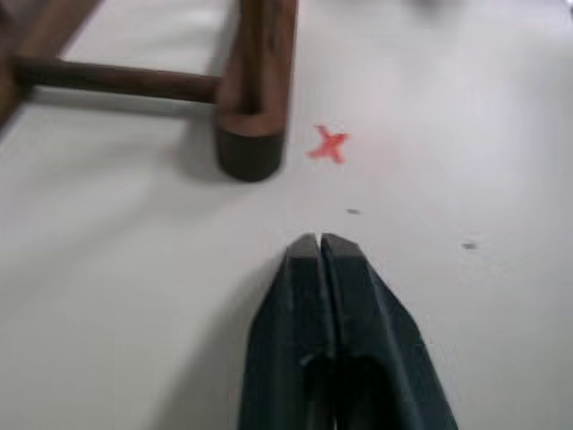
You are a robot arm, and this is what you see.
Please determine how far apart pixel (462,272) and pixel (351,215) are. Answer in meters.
0.036 m.
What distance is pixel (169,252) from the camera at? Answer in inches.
3.8 in.
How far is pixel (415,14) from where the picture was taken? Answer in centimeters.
19.0 cm.
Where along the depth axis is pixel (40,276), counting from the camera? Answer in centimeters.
9.1 cm.
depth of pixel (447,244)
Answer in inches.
4.3 in.
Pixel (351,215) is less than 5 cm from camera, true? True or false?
False.
